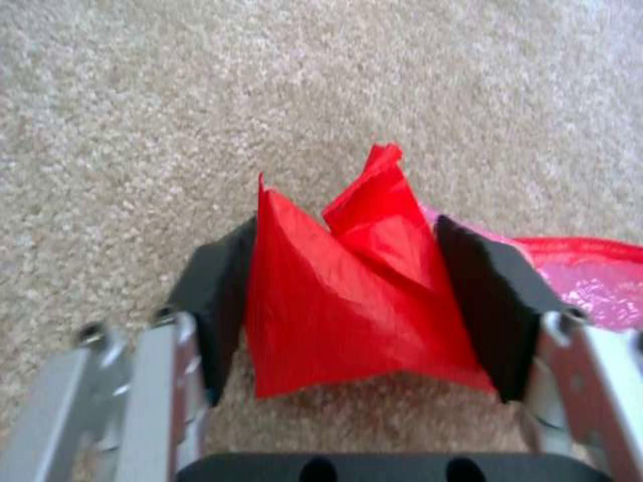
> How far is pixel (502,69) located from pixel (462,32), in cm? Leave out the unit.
3.4
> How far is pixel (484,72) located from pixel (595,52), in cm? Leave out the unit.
13.6
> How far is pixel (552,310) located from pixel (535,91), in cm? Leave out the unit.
19.1
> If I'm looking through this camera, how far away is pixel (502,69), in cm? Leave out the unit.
22.3
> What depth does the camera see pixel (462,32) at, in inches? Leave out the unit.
9.1
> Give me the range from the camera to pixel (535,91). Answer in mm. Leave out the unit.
222
